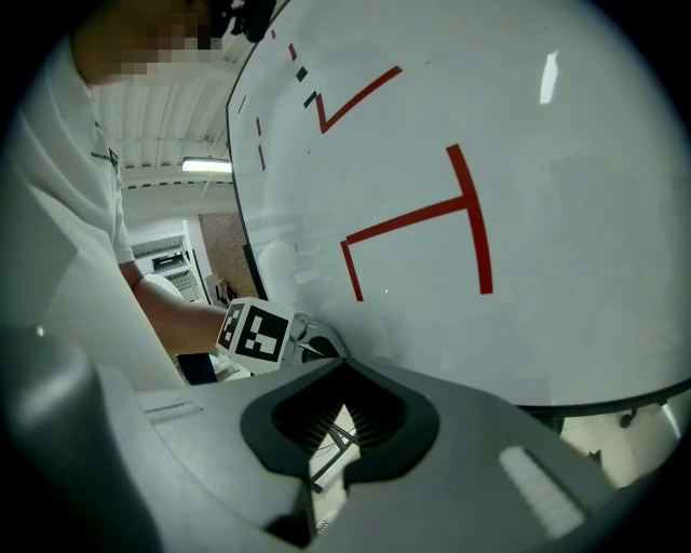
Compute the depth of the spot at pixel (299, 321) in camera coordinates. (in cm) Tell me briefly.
The depth of the spot at pixel (299, 321) is 20.4 cm.

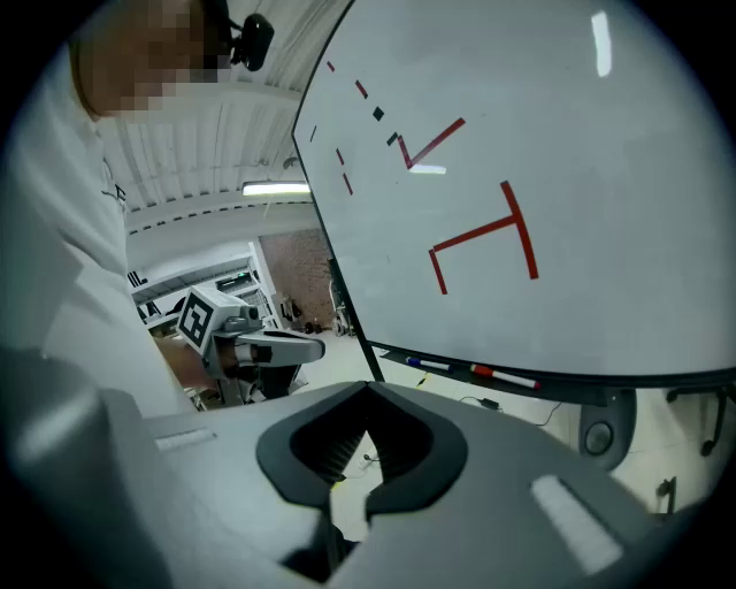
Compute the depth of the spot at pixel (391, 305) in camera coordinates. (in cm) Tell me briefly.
The depth of the spot at pixel (391, 305) is 42.0 cm.

